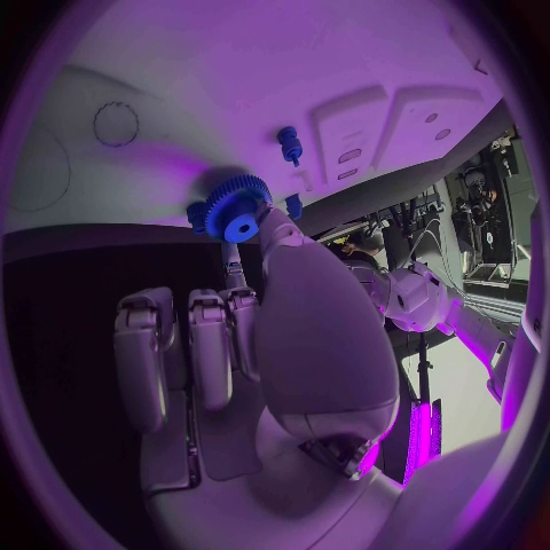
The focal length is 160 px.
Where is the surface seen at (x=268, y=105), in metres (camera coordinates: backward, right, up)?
(-0.066, -0.001, 0.075)

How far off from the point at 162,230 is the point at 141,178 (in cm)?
9.2

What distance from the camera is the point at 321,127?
81 mm

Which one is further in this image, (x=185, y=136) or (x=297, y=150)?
(x=297, y=150)

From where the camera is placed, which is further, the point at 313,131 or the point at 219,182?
the point at 219,182

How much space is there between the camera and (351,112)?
69mm

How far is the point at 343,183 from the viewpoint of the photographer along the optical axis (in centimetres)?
18.1

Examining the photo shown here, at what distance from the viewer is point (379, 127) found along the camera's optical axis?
0.084m

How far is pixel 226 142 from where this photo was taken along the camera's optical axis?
8.3 centimetres

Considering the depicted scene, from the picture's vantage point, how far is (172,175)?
87 millimetres

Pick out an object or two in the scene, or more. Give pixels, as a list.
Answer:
- blue toothed gear [240, 210]

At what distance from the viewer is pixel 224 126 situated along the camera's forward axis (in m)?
0.071

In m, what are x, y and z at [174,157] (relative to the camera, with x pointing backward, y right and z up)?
(-0.075, -0.060, 0.059)

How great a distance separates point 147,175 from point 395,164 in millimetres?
264

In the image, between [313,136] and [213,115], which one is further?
[313,136]

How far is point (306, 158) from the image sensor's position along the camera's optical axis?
12.5cm

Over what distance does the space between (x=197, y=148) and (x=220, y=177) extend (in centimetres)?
3.7

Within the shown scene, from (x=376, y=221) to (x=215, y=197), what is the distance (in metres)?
1.397
